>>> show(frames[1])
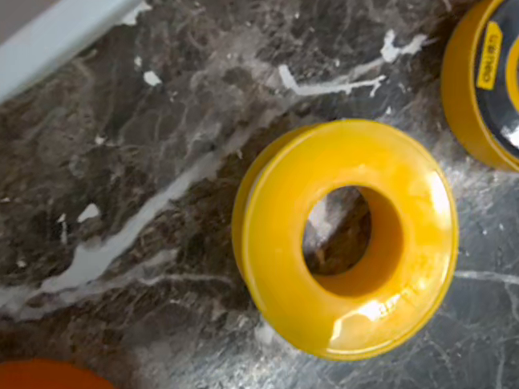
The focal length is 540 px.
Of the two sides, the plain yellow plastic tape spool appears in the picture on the right.
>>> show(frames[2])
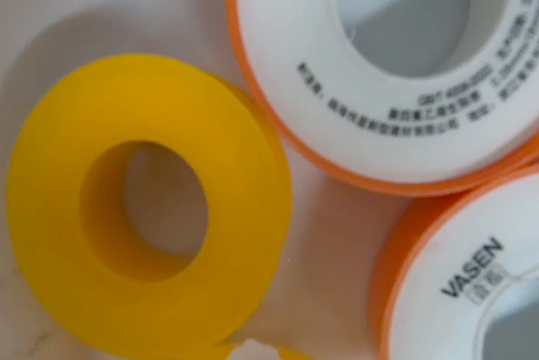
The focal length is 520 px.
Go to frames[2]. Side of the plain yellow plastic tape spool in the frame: left.
